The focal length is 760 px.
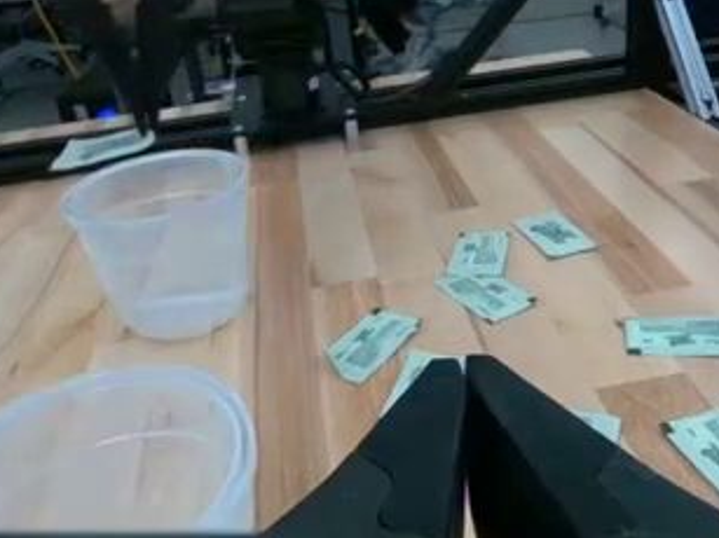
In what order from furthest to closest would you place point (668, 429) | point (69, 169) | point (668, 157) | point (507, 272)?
point (69, 169) > point (668, 157) > point (507, 272) > point (668, 429)

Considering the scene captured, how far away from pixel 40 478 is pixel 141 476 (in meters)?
0.083

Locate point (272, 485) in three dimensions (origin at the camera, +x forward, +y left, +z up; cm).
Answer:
(33.8, 3.8, -9.5)

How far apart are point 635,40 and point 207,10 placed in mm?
497

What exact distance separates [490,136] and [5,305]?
0.428 meters

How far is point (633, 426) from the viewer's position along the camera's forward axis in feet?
1.109

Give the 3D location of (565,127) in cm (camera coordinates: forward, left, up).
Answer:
(69.6, -19.2, 13.2)

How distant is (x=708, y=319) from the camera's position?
0.401 m

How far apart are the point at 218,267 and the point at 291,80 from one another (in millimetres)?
339

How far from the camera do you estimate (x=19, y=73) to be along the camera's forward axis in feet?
12.861

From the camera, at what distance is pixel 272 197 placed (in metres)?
0.632

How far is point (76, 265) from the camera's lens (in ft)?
1.850

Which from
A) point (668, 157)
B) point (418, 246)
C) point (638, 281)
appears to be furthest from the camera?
point (668, 157)

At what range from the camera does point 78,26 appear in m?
0.393

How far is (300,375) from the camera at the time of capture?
40.8 cm

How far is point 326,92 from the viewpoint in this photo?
76.2 centimetres

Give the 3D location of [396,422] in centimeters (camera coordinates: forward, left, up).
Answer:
(8.2, -0.4, -1.7)

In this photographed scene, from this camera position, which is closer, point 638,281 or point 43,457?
point 43,457

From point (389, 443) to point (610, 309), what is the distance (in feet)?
1.223

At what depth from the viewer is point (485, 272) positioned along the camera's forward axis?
479mm

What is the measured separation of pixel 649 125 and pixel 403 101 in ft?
0.778

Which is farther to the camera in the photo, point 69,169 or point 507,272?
point 69,169

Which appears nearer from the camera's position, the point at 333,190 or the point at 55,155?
the point at 333,190
